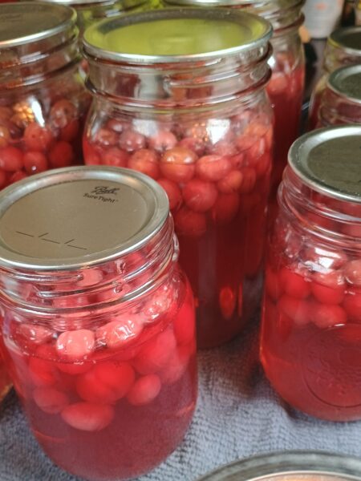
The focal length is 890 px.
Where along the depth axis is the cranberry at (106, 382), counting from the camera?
14.2 inches
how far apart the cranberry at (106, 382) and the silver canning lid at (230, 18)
7.2 inches
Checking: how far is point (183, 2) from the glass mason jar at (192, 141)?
3.7 inches
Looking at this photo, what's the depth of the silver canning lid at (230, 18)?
16.6 inches
